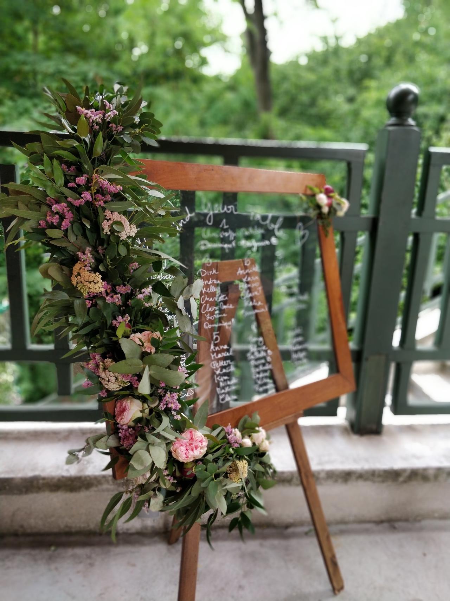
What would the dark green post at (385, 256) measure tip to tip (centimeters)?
about 105.3 centimeters
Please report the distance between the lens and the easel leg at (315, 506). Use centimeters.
about 163.1 centimeters
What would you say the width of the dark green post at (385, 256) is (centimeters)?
about 11.6 centimeters
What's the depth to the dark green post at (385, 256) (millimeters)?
about 1891 millimeters
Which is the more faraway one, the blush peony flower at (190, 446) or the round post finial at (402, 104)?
the round post finial
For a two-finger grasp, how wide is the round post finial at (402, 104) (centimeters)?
about 9.1 centimeters
